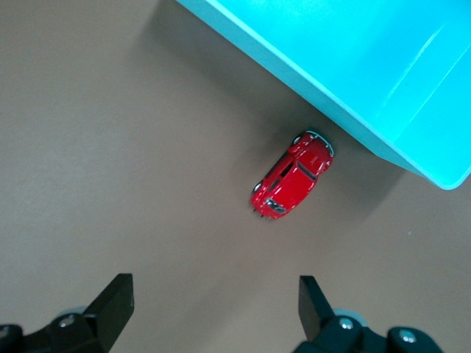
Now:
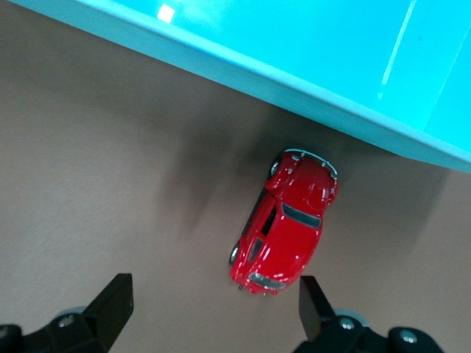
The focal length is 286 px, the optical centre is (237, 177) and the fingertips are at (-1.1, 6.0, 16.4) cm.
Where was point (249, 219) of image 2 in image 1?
[272, 168]
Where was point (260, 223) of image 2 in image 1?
[280, 171]
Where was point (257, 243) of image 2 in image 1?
[276, 181]
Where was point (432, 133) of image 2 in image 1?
[399, 145]
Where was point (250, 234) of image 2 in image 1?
[271, 176]
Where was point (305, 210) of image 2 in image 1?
[309, 169]
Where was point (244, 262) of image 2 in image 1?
[264, 192]
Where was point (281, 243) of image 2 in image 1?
[289, 185]
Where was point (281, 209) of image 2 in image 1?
[296, 164]
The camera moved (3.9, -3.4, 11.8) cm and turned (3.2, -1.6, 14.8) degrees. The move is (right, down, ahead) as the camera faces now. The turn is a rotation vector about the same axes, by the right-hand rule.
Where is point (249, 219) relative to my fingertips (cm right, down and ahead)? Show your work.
Same point in image 1: (272, 168)
Lens distortion: small
With the camera's turn undone = (272, 168) rotated by (-3.2, 1.6, -14.8) degrees = (279, 174)
Parallax in y = 174 − 219 = -45 px
Pixels from centre = 174 − 177 = -3 px
Depth = (focal length × move down − pixels from centre × move ahead) / parallax = (286 × (-3.4) − (-3) × 11.8) / (-45) = (-972.4 − (-35.4)) / (-45) = -937 / (-45) = 20.8 cm
Right of the camera = (x − centre x) × depth / focal length = (249 − 237) × 20.8 / 286 = 0.9 cm
Down from the camera = (y − centre y) × depth / focal length = (219 − 177) × 20.8 / 286 = 3.1 cm
From the fingertips = (right, down, depth) − fingertips = (0.9, 3.1, 20.8) − (-1.1, 6.0, 16.4) = (2.0, -2.9, 4.4) cm
Is that point where the fingertips would close? no
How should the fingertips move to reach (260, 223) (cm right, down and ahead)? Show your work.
Same point in image 1: (280, 171)
Lens distortion: small
With the camera's turn undone = (280, 171) rotated by (-3.2, 1.6, -14.8) degrees = (287, 175)
Parallax in y = 175 − 223 = -48 px
Pixels from centre = 175 − 177 = -2 px
Depth = (focal length × move down − pixels from centre × move ahead) / parallax = (286 × (-3.4) − (-2) × 11.8) / (-48) = (-972.4 − (-23.6)) / (-48) = -948.8 / (-48) = 19.8 cm
Right of the camera = (x − centre x) × depth / focal length = (260 − 237) × 19.8 / 286 = 1.6 cm
Down from the camera = (y − centre y) × depth / focal length = (223 − 177) × 19.8 / 286 = 3.2 cm
From the fingertips = (right, down, depth) − fingertips = (1.6, 3.2, 19.8) − (-1.1, 6.0, 16.4) = (2.7, -2.8, 3.4) cm
Is that point where the fingertips would close? no
